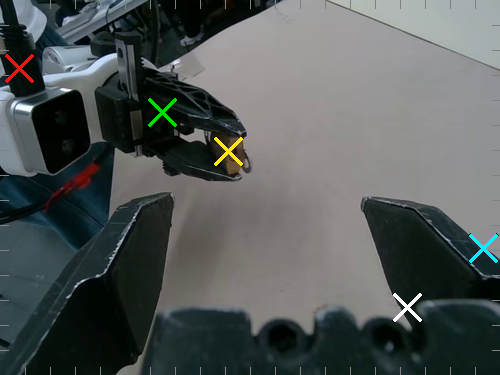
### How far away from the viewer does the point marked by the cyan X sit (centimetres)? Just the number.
6

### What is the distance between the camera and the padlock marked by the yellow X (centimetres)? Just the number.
18

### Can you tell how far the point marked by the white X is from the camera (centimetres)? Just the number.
8

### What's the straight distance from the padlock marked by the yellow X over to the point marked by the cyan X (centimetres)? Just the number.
14

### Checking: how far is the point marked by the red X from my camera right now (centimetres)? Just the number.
15

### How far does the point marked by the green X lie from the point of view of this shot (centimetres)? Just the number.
19

